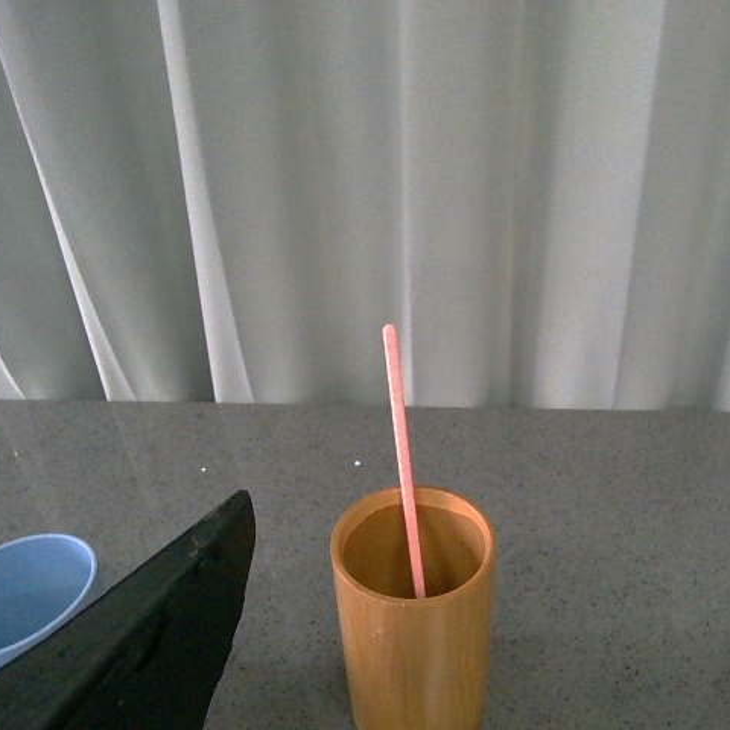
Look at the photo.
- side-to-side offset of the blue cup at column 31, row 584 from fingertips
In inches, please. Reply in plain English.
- Around 9.7 inches to the left.
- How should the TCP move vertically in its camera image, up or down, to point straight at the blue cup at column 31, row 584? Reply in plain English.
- Move the hand down.
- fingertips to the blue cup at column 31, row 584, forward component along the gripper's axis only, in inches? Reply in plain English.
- That'd be 6.4 inches.
